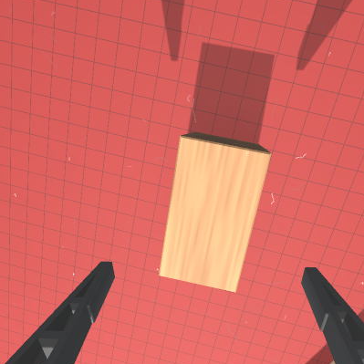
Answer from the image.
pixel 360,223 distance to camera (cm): 20.6
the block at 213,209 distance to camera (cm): 15.4
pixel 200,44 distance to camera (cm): 20.1
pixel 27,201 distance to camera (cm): 26.1
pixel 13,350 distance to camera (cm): 31.1
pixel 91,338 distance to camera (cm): 28.7
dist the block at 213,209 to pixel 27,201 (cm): 19.8
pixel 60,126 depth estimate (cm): 23.8
